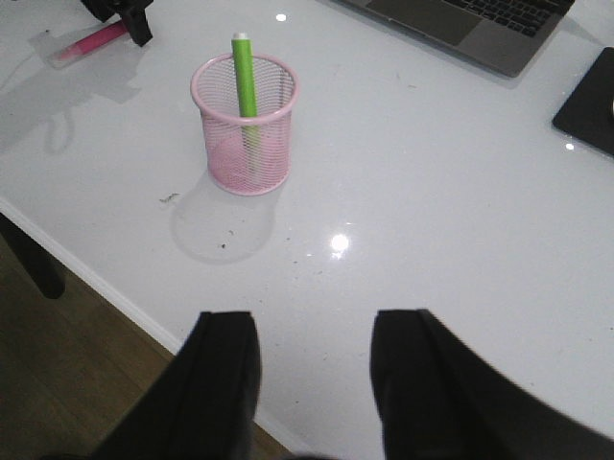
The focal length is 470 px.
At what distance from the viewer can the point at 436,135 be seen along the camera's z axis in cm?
51.6

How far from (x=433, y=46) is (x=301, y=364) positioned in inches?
17.61

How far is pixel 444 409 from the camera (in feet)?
0.268

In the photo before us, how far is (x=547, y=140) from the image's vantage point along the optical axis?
522mm

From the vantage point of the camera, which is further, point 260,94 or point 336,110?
point 336,110

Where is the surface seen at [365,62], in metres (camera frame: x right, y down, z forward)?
(0.075, -0.192, 0.584)

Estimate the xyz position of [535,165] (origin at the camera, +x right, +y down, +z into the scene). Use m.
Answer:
(0.243, -0.056, 0.498)

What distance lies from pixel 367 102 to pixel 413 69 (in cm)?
8.8

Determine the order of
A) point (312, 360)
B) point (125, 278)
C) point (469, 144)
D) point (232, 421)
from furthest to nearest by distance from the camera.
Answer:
point (469, 144) > point (125, 278) > point (312, 360) > point (232, 421)

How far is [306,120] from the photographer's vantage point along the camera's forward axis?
20.41 inches

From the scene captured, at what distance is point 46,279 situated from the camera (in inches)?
44.51

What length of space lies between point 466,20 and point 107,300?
1.832ft

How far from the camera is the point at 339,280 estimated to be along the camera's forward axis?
404 mm

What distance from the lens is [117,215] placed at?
0.430 metres

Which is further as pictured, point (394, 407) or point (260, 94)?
point (260, 94)

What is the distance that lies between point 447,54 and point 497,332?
0.371m

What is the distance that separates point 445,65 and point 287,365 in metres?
0.424

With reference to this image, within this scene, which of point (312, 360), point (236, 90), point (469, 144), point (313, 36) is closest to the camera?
point (312, 360)

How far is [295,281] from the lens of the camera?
40.1 cm

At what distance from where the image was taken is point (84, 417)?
1.048 metres

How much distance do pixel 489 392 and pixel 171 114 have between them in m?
0.485

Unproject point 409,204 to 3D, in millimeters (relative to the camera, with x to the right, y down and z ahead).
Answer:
(102, -14, 457)
